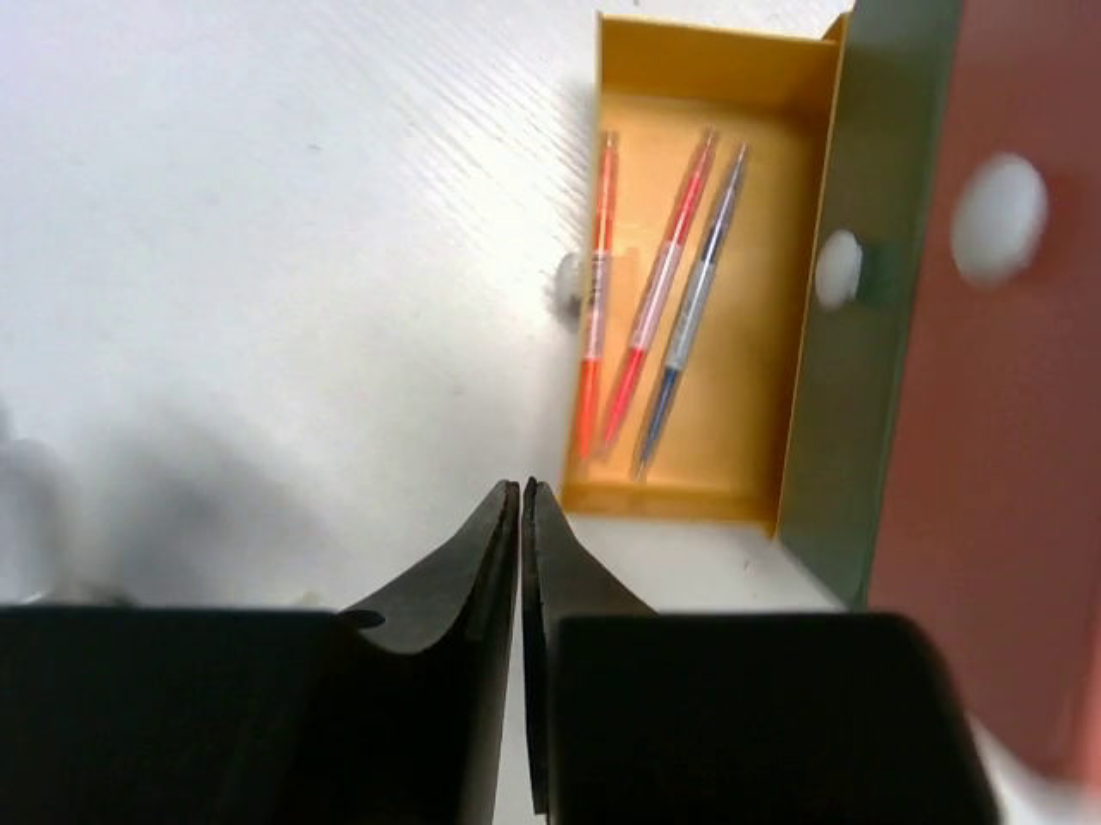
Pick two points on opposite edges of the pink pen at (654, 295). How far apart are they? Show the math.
Actual span ≈ 15.2 cm
Opposite edges: (603, 450), (711, 129)
Span in pixels = sqrt((711 - 603)^2 + (450 - 129)^2) = 339 px
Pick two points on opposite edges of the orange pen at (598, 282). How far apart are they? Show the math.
Actual span ≈ 14.8 cm
Opposite edges: (583, 460), (611, 132)
Span in pixels = sqrt((611 - 583)^2 + (460 - 132)^2) = 329 px
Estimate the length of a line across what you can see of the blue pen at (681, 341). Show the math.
Actual span ≈ 15.7 cm
Opposite edges: (639, 477), (742, 145)
Span in pixels = sqrt((742 - 639)^2 + (477 - 145)^2) = 348 px
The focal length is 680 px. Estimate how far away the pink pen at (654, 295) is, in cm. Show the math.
Depth = focal length * actual span / span in pixels = 680 * 15.2 / 339 = 30.5 cm
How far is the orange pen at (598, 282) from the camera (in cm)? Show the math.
Depth = focal length * actual span / span in pixels = 680 * 14.8 / 329 = 30.6 cm
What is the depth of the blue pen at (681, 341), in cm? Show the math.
Depth = focal length * actual span / span in pixels = 680 * 15.7 / 348 = 30.7 cm
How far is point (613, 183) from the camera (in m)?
0.304
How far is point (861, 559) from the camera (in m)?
0.175
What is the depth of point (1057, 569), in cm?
10.7
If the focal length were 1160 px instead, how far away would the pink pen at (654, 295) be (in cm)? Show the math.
Depth = focal length * actual span / span in pixels = 1160 * 15.2 / 339 = 52.0 cm
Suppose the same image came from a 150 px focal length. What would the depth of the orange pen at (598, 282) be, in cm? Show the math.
Depth = focal length * actual span / span in pixels = 150 * 14.8 / 329 = 6.7 cm
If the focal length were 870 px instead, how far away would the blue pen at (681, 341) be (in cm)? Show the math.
Depth = focal length * actual span / span in pixels = 870 * 15.7 / 348 = 39.2 cm
